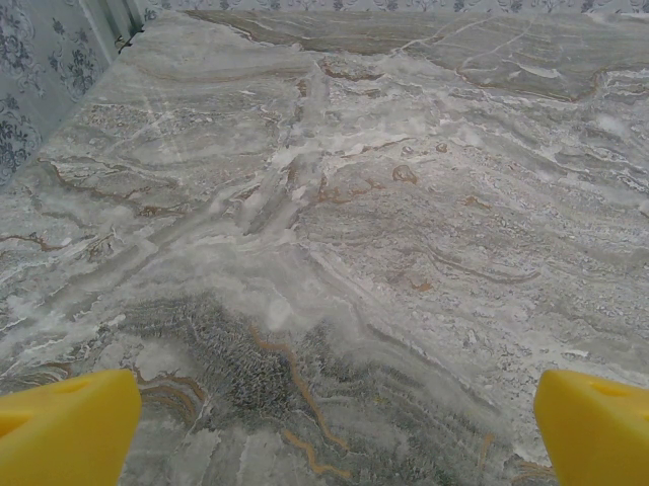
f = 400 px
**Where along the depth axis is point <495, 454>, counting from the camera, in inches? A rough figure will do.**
Approximately 5in

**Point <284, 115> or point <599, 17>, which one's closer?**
Point <284, 115>

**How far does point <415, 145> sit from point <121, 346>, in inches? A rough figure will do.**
Approximately 8in

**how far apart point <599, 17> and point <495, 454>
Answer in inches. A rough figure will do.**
Approximately 15in

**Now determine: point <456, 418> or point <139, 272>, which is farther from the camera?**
Point <139, 272>

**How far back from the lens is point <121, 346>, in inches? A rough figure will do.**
Approximately 7in

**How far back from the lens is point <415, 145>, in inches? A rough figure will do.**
Approximately 10in

